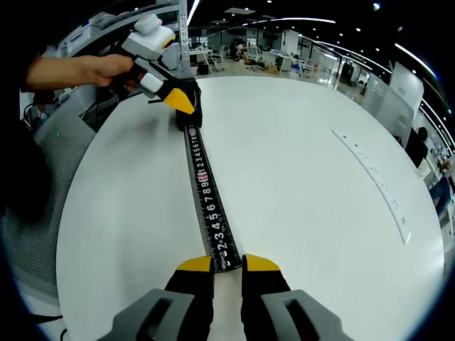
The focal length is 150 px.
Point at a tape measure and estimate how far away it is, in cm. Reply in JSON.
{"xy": [220, 244], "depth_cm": 11.4}
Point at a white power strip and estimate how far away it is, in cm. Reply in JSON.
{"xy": [346, 138], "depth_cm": 25.5}
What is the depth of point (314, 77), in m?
3.343
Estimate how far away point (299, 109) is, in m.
0.320
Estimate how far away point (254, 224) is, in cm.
14.8
